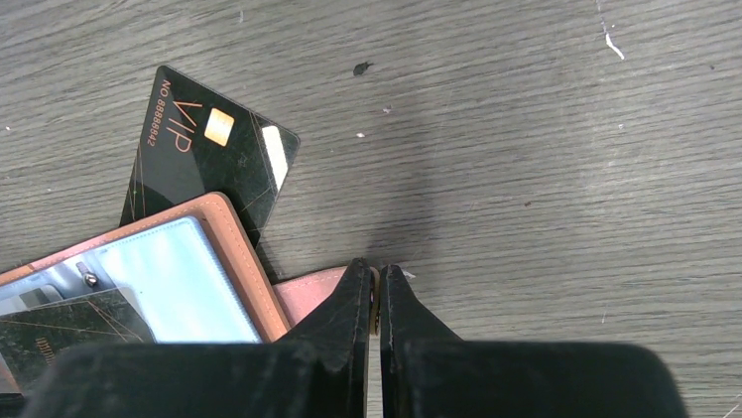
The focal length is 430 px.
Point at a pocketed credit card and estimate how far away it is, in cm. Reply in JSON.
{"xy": [211, 149], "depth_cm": 15.1}
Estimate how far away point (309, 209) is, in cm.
15.3
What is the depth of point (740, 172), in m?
0.125
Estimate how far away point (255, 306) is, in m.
0.165
